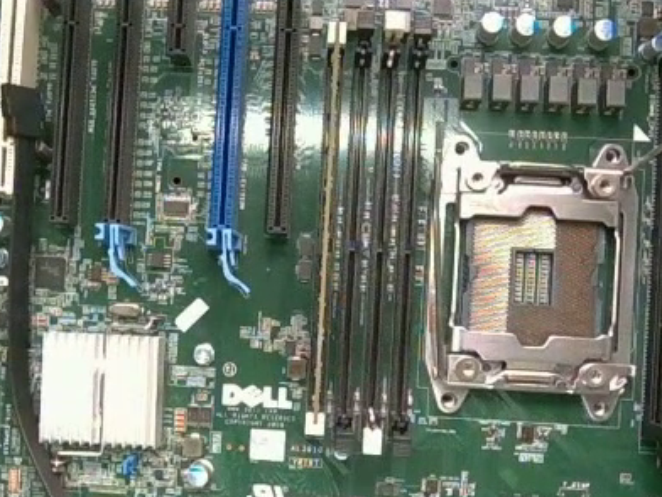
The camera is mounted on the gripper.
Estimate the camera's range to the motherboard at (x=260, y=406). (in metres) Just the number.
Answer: 0.246
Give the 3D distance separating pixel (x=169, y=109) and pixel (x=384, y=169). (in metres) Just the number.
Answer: 0.085
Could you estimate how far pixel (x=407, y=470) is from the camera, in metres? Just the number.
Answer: 0.244
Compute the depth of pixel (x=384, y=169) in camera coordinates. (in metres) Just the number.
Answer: 0.254
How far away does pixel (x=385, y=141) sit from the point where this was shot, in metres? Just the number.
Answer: 0.256
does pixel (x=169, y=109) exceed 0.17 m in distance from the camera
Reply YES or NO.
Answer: YES
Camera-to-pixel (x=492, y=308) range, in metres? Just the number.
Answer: 0.248
